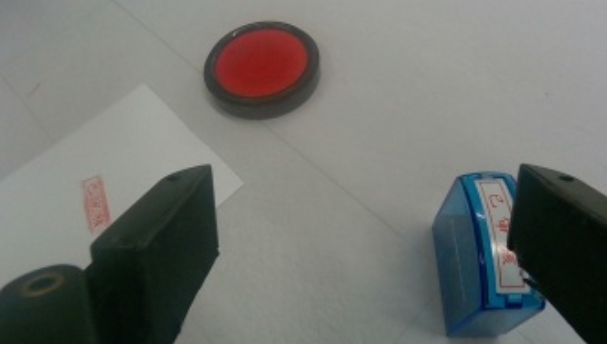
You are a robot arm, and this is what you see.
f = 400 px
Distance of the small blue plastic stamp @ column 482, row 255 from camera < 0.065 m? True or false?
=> False
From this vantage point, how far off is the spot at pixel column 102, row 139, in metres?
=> 0.238 m
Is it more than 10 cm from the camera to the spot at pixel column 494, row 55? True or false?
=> True
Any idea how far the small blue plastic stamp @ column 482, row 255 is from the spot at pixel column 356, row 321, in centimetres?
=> 6.9 cm
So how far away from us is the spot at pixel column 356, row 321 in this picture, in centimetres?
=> 16.8 cm
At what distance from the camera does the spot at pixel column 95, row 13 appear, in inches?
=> 11.8 in
